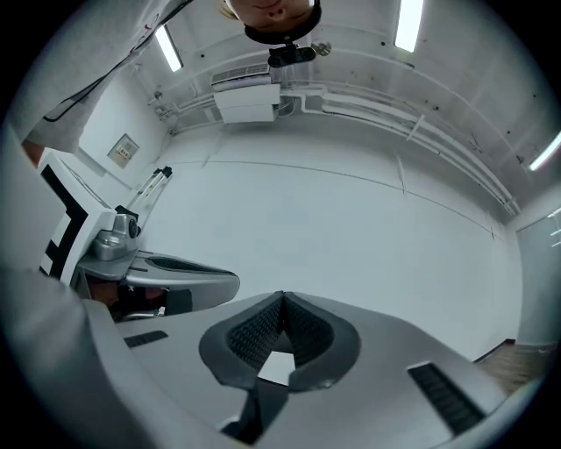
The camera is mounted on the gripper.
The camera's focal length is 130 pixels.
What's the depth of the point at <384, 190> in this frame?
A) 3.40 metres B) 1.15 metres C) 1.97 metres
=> B
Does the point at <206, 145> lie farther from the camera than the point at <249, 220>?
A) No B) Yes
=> B
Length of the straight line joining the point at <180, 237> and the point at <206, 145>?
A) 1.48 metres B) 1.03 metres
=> A
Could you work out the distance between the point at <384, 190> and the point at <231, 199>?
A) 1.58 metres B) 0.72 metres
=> A
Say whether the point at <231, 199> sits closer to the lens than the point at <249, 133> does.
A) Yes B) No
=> A
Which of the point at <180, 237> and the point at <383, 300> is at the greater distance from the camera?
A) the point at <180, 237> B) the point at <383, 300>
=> A
